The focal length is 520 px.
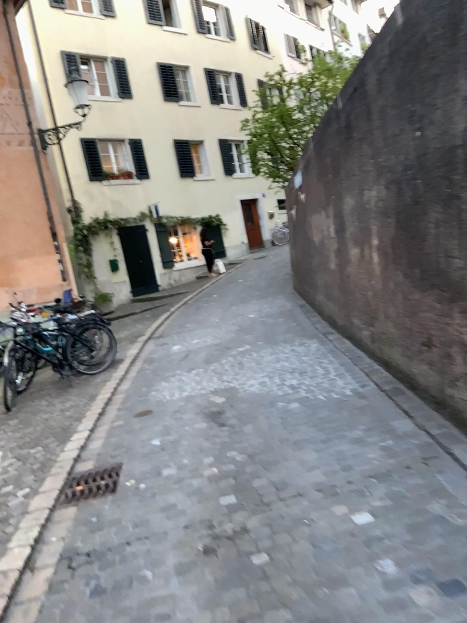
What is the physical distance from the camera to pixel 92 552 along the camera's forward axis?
2660 mm

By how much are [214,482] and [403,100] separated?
2.80 m

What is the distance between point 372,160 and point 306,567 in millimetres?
3345

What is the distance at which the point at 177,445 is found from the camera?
3.85 meters

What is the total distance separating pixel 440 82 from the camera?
2.91 m

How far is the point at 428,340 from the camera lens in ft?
11.6

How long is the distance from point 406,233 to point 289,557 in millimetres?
2406

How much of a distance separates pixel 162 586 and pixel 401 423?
1.85 meters

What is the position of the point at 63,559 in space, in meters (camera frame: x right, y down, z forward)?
(-0.87, 1.30, 2.65)

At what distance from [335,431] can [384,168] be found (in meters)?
2.08

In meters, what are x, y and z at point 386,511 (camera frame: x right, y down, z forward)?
(0.74, 0.99, 2.47)

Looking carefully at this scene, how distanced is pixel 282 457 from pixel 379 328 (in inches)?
72.8

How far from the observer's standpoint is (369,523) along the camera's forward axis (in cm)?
241

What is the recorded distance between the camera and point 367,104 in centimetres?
444

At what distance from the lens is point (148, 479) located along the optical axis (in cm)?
339

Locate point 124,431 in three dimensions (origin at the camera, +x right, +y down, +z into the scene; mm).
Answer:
(-926, 1077, 4422)

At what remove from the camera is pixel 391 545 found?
2225 mm

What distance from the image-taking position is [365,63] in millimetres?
4441
